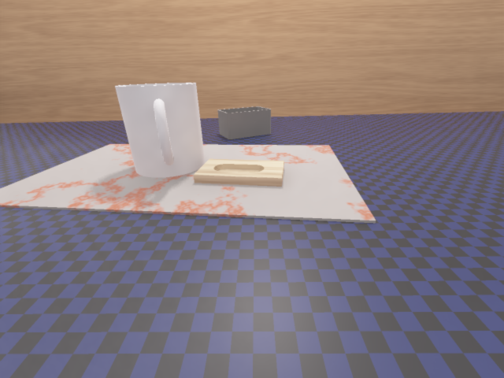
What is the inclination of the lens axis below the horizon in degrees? 25 degrees
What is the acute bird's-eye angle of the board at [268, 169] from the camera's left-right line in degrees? 9 degrees
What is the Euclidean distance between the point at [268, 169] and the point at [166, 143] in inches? 4 inches
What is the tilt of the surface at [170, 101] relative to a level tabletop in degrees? 90 degrees
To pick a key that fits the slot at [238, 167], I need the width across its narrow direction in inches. 1 inch
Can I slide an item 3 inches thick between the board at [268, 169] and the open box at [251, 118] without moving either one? Yes
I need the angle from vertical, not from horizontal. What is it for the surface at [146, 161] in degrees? 0 degrees
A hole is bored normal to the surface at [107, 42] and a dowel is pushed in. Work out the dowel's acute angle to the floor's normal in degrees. 90 degrees
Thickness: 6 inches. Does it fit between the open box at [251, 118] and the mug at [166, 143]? No
